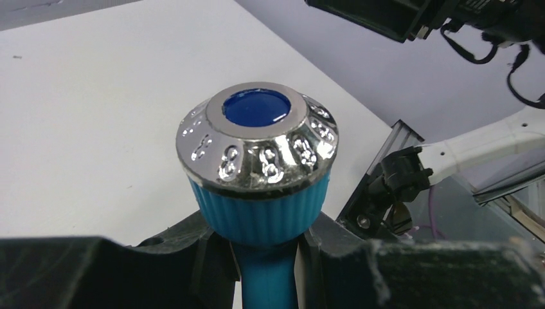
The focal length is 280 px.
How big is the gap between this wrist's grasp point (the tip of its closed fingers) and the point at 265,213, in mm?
76

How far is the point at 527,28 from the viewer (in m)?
0.222

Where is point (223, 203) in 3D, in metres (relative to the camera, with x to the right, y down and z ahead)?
(-0.014, 0.012, 0.072)

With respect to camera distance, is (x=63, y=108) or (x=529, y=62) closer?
(x=63, y=108)

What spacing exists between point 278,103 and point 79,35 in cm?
65.5

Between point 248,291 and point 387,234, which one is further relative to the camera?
point 387,234

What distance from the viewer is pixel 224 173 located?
6.9 cm

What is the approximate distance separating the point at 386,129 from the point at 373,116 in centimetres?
5.2

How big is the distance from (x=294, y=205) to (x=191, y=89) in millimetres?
565

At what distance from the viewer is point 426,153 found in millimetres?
491

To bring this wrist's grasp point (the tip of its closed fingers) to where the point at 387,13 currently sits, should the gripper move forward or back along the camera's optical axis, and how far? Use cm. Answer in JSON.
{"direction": "forward", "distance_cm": 5.2}

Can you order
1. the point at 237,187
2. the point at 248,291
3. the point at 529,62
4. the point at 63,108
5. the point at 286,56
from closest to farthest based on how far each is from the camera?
the point at 237,187
the point at 248,291
the point at 63,108
the point at 529,62
the point at 286,56

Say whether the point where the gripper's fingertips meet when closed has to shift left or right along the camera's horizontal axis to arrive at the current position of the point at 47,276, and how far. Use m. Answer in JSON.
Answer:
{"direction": "left", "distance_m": 0.021}

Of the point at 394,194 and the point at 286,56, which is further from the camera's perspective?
the point at 286,56

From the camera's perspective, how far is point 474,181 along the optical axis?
74.5 cm

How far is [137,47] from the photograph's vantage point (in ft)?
1.939

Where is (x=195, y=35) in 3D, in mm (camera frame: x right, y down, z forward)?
(-198, -297, 676)

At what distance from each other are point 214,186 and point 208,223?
0.021 meters

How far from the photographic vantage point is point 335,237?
0.258 ft

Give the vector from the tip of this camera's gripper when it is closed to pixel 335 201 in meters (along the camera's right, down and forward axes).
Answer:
(0.124, 0.072, 0.419)

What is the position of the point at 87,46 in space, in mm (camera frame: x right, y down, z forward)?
(-374, -220, 546)

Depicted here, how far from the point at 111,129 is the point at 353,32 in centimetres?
61.4

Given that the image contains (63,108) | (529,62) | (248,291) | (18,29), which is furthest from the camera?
(529,62)

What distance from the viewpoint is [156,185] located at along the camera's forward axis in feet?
1.488

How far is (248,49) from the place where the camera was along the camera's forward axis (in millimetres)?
725

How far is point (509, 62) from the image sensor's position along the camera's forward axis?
0.581 m

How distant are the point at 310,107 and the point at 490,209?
0.880 m
